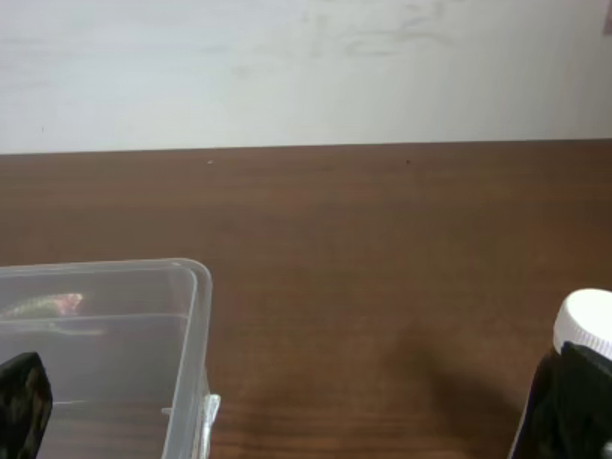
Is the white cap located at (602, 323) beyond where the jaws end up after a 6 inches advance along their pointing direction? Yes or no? No.
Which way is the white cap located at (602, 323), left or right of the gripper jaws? Right.
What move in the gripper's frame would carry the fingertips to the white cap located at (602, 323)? Right: 4.7 inches, down: 1.8 inches, forward: 3.0 inches.
